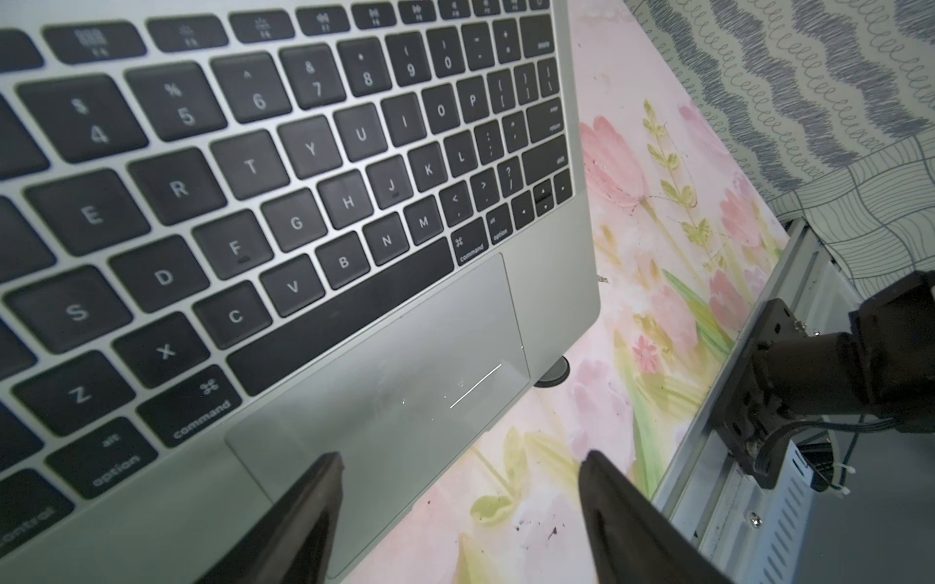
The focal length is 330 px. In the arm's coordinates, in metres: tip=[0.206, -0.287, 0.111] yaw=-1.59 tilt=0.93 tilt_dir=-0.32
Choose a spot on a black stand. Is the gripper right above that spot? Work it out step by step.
Black stand: at (560, 370)
Going straight down, the gripper lands at: (407, 457)
Gap right in the image ≈ 0.102 m
Gap up in the image ≈ 0.045 m
Image right, in the arm's axes = (cos(yaw), sin(yaw)) = (cos(-1.59), sin(-1.59)) = (-0.019, -1.000)
Image up, in the arm's axes = (-sin(yaw), cos(yaw)) = (1.000, -0.019)
Move = gap right × image right + gap up × image up = 0.102 × (-0.019, -1.000) + 0.045 × (1.000, -0.019) = (0.043, -0.103) m
Target = tip + move = (0.206, -0.287) + (0.043, -0.103) = (0.249, -0.390) m
Distance to move = √(0.043² + (-0.103)²) = 0.112 m
Lined up (within 0.02 m)? 0.112 ≥ 0.02, so no
